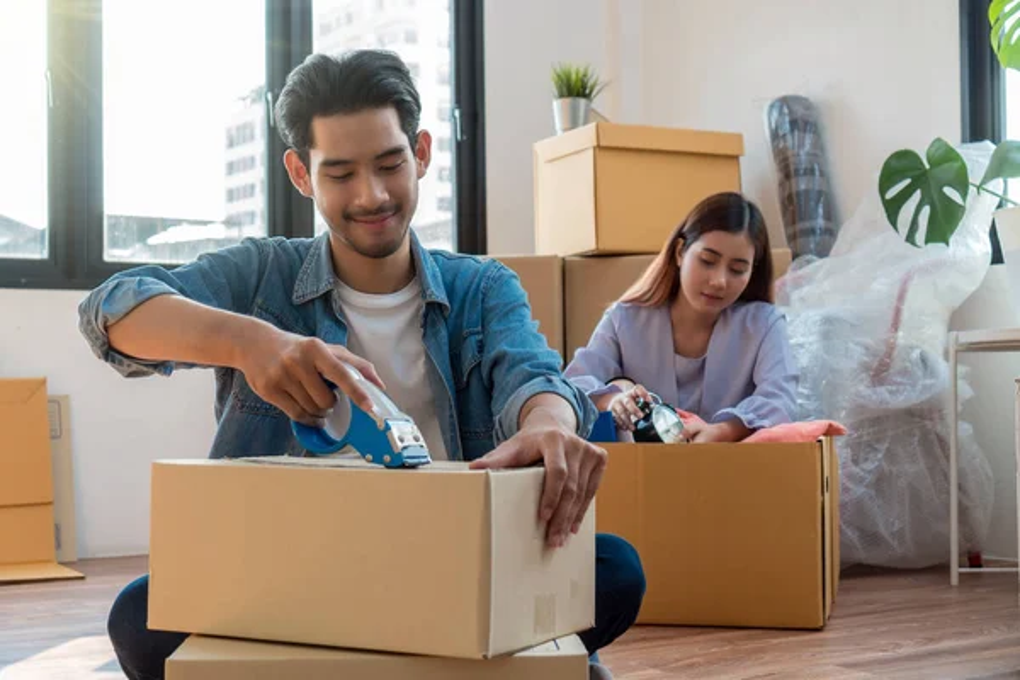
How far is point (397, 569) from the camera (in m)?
0.91
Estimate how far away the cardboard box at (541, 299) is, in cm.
308.8
